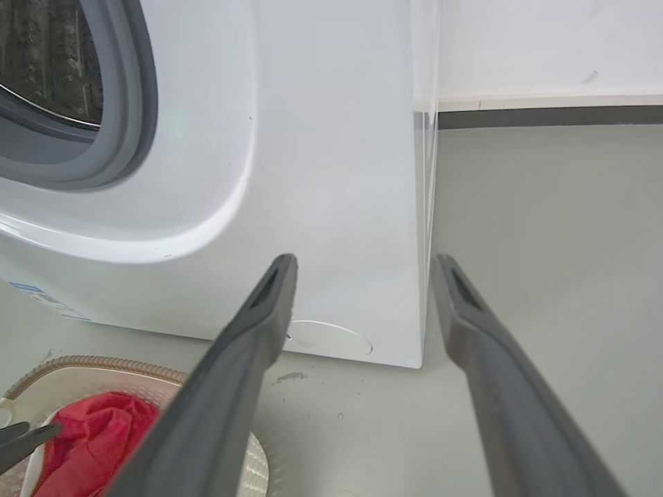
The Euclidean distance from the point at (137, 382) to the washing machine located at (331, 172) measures 34.8 centimeters.
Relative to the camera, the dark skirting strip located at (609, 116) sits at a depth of 65.6 centimeters.
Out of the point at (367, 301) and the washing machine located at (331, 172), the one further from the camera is the point at (367, 301).
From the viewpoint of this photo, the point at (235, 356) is 7.5 centimeters away.
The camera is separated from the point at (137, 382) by 39.1 centimeters.
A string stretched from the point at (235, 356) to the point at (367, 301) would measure 24.8 centimeters.
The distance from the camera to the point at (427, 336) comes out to 48.1 centimeters.
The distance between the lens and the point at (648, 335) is 40.6 centimeters.
